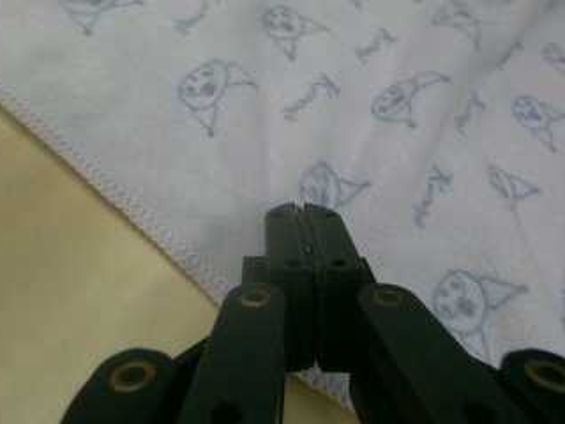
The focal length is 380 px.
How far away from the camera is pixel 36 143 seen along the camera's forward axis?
12.3 cm

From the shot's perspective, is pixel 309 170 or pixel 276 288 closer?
pixel 276 288

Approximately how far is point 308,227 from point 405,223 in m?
0.053

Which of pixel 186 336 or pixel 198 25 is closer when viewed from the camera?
pixel 186 336

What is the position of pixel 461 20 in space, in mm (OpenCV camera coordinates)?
(91, -98, 199)

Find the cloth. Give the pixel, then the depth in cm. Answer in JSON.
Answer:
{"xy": [419, 113], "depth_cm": 16.5}

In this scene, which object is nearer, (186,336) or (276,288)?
(276,288)

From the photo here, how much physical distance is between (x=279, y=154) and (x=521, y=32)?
172 millimetres

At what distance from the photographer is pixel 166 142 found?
0.416 ft

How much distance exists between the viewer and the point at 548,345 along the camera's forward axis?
13.0 centimetres

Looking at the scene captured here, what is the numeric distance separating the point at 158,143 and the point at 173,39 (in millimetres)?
55

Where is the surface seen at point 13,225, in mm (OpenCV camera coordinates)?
(-90, 4, 122)

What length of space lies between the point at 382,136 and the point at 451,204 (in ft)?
0.121

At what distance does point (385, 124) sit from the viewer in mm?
160

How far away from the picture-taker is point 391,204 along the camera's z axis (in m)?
0.138

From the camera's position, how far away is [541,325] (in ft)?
0.425

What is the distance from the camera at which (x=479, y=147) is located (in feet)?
0.562

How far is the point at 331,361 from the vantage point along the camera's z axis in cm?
8.0
